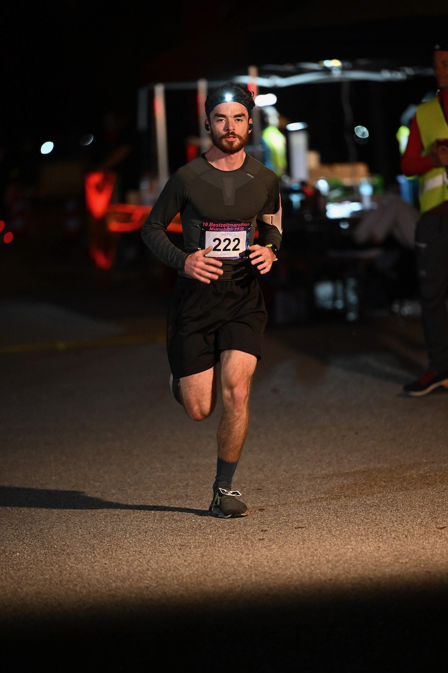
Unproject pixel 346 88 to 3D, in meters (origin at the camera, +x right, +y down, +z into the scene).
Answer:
(2.30, -4.66, 20.21)

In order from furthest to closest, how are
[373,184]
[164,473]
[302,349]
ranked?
1. [373,184]
2. [302,349]
3. [164,473]

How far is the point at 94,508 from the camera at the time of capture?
18.4ft

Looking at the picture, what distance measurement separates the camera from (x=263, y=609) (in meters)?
3.99

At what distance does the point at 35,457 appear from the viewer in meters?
6.92

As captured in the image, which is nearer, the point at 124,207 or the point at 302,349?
the point at 302,349

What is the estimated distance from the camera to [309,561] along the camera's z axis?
4.53 meters

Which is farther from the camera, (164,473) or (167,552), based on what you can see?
(164,473)

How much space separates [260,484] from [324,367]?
3.84 m

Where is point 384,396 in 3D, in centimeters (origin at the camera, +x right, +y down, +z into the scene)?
(124, 46, 827)

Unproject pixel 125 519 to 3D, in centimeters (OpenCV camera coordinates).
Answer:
(-49, 91, 536)

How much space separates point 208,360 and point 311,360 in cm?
496

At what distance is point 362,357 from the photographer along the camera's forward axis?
10.1 metres

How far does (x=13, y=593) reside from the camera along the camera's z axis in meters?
4.33

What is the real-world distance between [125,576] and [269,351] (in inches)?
250

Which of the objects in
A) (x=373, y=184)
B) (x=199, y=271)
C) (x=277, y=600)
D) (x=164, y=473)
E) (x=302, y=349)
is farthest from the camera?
(x=373, y=184)

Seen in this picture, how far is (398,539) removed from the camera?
15.7 feet

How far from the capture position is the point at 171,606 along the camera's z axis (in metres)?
4.08

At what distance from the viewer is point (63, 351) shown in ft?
37.1

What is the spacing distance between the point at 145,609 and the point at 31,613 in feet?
1.44

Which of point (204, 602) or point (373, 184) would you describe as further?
point (373, 184)

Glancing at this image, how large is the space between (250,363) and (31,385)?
466 centimetres

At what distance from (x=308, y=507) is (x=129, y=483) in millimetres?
1187
